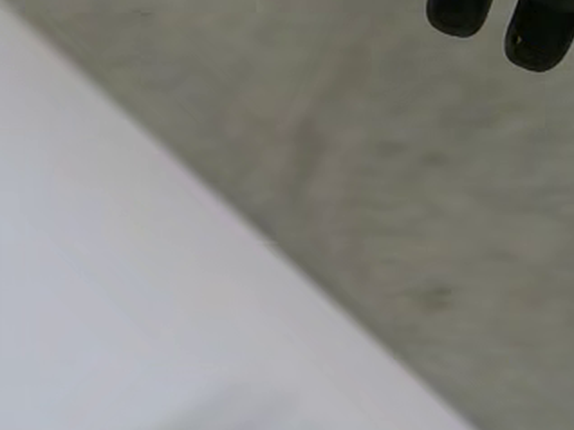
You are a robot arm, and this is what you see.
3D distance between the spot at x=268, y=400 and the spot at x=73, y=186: 9 inches
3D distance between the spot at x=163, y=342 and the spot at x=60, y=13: 19 inches
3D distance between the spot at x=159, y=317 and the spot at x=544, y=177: 13 inches
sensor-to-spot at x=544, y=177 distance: 23 inches
